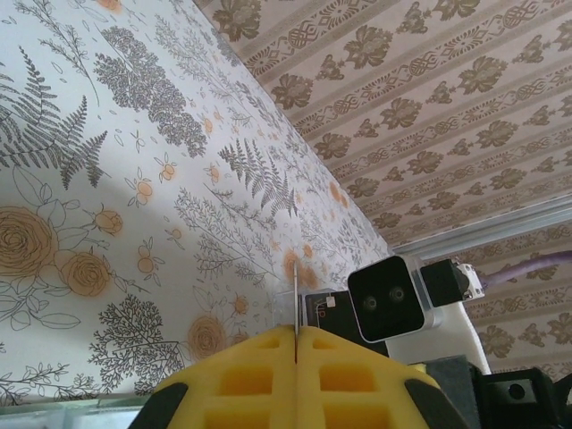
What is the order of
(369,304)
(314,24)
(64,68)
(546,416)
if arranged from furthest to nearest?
1. (314,24)
2. (64,68)
3. (369,304)
4. (546,416)

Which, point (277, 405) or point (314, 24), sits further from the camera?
point (314, 24)

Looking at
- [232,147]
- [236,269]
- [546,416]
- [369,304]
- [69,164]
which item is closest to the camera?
[546,416]

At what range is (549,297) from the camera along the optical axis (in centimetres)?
70.9

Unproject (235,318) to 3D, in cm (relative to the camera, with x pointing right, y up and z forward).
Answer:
(-4.7, -9.2, 30.8)

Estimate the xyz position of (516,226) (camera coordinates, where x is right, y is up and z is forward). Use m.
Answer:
(0.531, -0.027, 0.807)

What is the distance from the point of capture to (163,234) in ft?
0.886

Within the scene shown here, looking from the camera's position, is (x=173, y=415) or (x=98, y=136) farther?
(x=98, y=136)

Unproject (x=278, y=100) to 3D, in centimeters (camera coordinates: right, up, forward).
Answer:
(-1.8, 19.3, 58.5)

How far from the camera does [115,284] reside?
223 mm

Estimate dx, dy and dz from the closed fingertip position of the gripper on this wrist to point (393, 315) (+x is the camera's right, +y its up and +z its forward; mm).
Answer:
(55, -20, 94)

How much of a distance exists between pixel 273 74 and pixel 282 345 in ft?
1.749

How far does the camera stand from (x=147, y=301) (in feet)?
0.784

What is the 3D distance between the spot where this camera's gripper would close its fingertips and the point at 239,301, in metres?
0.237

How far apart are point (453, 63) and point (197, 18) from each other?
38.4 centimetres

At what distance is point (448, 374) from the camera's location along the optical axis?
0.417 ft

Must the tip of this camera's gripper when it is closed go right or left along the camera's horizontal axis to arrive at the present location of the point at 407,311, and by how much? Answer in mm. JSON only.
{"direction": "right", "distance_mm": 61}

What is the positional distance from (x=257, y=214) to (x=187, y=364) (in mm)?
189

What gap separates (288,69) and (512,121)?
16.38 inches

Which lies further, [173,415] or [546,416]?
[546,416]

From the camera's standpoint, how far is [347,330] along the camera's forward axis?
34.3 centimetres

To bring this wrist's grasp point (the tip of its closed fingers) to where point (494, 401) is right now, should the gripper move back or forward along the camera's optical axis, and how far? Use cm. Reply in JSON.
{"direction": "forward", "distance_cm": 5.1}

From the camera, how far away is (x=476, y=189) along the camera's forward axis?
75.9 centimetres

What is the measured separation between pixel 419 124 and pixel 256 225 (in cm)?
40.0

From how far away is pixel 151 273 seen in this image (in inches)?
9.81

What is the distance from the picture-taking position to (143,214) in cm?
26.0

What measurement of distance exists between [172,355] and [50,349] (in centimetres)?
7.9
